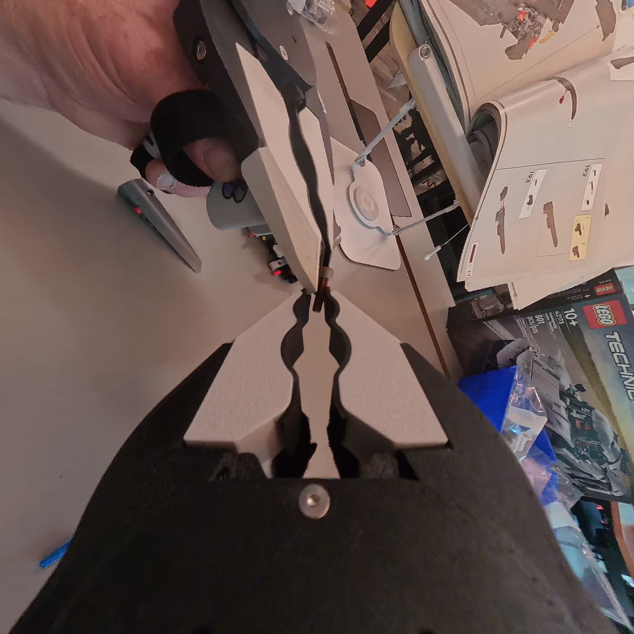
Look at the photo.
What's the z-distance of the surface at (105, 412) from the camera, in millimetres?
Close to 185 millimetres.
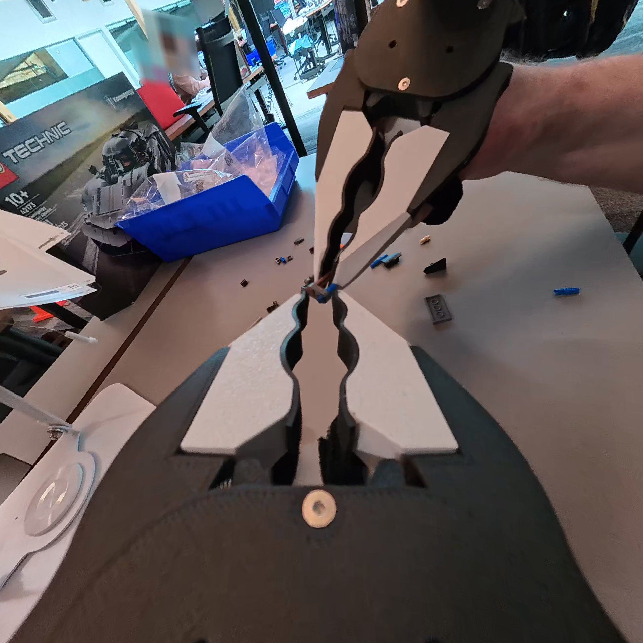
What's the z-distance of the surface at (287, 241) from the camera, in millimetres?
Close to 431 millimetres.
